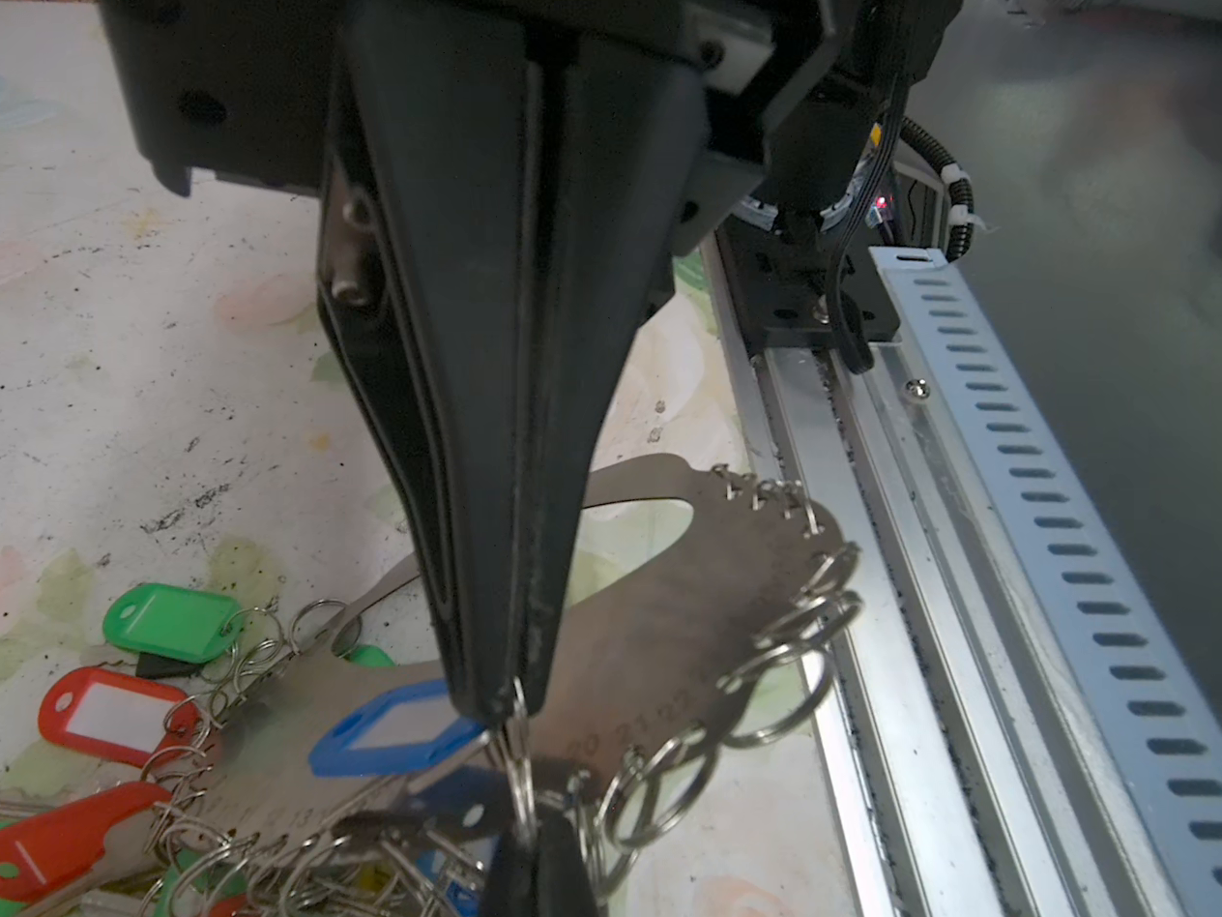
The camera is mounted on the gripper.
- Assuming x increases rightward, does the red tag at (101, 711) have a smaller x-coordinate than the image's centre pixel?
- yes
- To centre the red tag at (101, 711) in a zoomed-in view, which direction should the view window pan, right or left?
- left
